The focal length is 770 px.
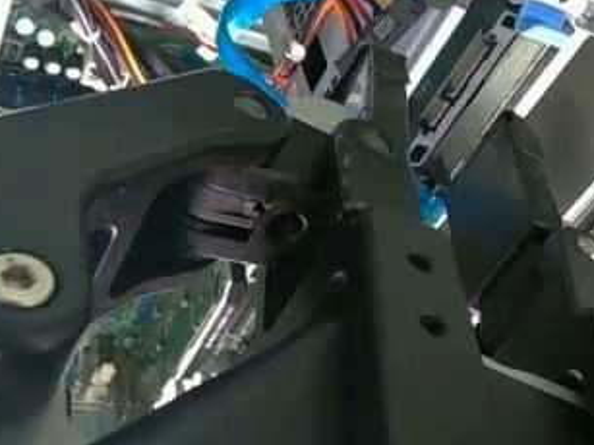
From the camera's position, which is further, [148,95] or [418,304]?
[148,95]

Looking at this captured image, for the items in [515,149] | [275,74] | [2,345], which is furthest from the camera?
[275,74]

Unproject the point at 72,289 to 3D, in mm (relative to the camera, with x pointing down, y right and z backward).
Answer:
(6, -21, -75)

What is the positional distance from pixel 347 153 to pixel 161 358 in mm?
371

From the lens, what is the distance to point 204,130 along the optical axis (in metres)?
0.10

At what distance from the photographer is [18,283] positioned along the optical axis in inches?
2.89

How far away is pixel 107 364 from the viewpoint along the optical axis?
52.2 centimetres

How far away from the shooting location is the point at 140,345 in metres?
0.51

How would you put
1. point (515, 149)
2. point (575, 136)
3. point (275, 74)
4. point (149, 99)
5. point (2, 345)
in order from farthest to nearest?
point (275, 74), point (575, 136), point (515, 149), point (149, 99), point (2, 345)

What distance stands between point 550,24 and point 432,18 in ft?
0.13

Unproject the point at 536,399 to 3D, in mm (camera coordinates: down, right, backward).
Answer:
(21, 29, -90)

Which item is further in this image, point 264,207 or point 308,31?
point 308,31

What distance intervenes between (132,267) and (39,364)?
0.04 metres

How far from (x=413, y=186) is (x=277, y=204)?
0.068 feet

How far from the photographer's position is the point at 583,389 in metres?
0.10

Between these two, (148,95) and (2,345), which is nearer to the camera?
(2,345)

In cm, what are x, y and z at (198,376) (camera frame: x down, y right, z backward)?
(8.7, -5.5, -45.6)

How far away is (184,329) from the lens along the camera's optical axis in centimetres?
43.8

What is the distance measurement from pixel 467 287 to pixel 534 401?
0.167 feet

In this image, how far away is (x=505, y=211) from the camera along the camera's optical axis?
142mm

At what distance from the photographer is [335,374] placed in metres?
0.08

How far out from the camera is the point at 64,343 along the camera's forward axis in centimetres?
7.2
